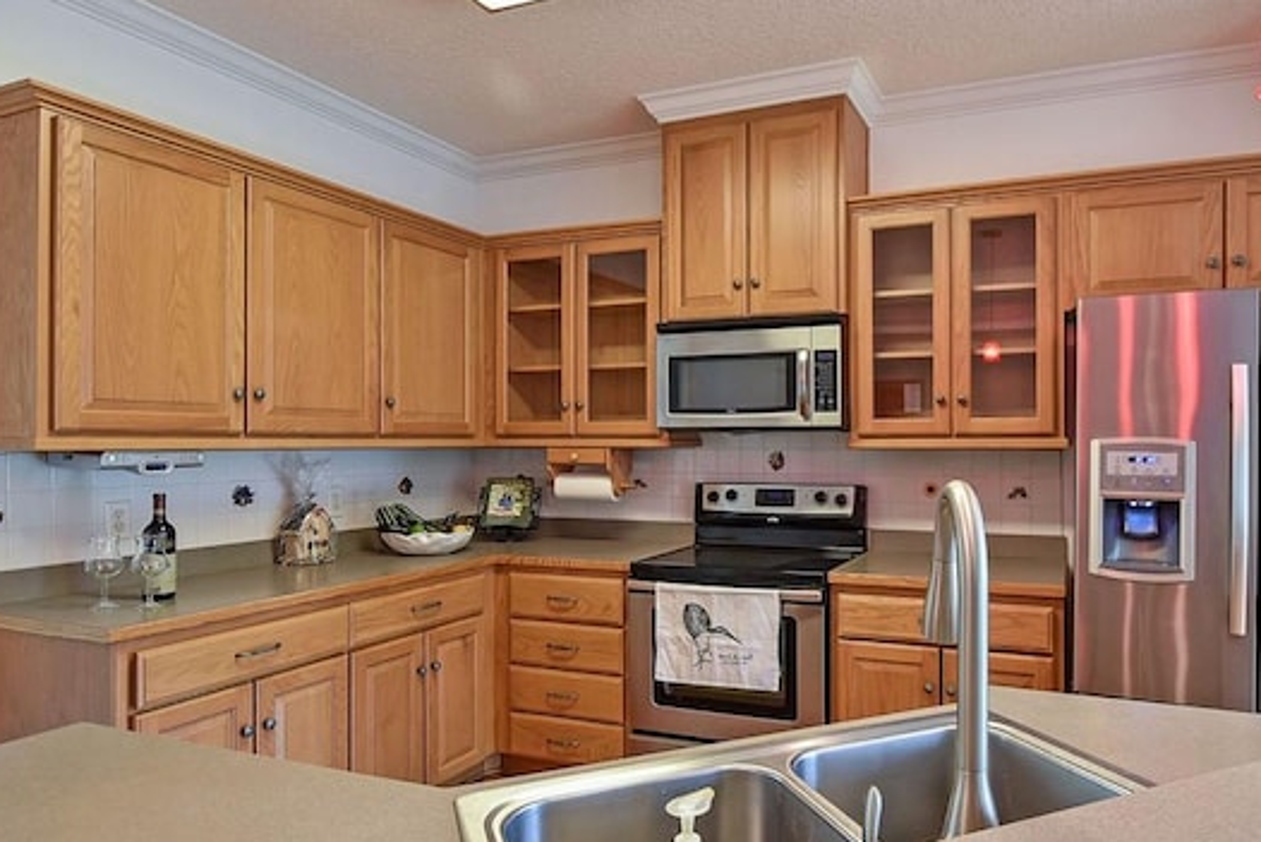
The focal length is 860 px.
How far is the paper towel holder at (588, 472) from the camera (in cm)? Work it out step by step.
Opposite edges: (550, 482), (642, 485)
Physical size ≈ 37.2 cm
Apparent size = √((642 − 550)² + (485 − 482)²) = 92 px
Distance = focal length × physical size / apparent size = 860 × 37.2 / 92 = 347.7 cm
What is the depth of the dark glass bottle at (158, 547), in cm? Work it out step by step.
Opposite edges: (158, 492), (158, 602)
Physical size ≈ 29.7 cm
Apparent size = 602 − 492 = 110 px
Distance = focal length × physical size / apparent size = 860 × 29.7 / 110 = 232.2 cm
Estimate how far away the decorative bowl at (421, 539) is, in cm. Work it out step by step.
Opposite edges: (381, 540), (474, 534)
Physical size ≈ 34.4 cm
Apparent size = √((474 − 381)² + (540 − 534)²) = 93 px
Distance = focal length × physical size / apparent size = 860 × 34.4 / 93 = 318.1 cm
